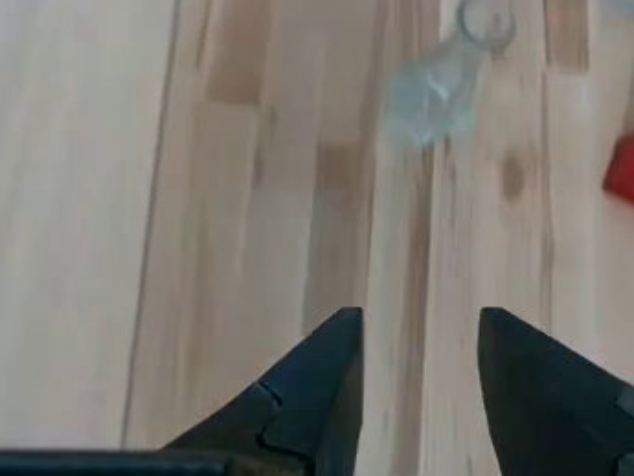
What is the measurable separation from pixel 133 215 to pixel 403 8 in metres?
0.305

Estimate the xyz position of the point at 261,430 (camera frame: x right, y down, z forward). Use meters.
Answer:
(-0.006, 0.020, 0.064)

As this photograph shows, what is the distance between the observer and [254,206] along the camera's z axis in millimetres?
422

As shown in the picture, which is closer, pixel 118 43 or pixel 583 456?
pixel 583 456

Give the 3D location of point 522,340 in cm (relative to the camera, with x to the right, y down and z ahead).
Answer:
(3.1, 1.5, 8.7)

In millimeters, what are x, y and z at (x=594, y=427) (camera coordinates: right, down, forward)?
(30, 21, 62)

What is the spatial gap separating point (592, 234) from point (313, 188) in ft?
0.729

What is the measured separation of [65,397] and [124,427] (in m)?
0.026

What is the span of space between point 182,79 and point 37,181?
0.194 meters

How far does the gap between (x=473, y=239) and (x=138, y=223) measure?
259mm

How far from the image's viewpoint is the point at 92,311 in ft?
0.837

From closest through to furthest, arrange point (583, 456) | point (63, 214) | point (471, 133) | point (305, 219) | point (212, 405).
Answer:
point (583, 456) → point (63, 214) → point (212, 405) → point (305, 219) → point (471, 133)

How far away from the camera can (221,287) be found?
409mm

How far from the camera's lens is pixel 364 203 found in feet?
1.419

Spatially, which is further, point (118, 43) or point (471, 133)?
point (471, 133)

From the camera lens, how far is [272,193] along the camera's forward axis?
1.395ft

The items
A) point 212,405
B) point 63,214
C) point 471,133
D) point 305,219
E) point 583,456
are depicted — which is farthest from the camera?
point 471,133

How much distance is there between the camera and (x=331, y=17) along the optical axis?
45.7 centimetres

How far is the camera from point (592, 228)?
0.451m

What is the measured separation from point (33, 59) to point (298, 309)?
220 millimetres

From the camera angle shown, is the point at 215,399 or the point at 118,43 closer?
the point at 118,43

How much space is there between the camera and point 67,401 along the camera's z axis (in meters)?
0.247

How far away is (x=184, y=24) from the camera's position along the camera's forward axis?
17.37 inches
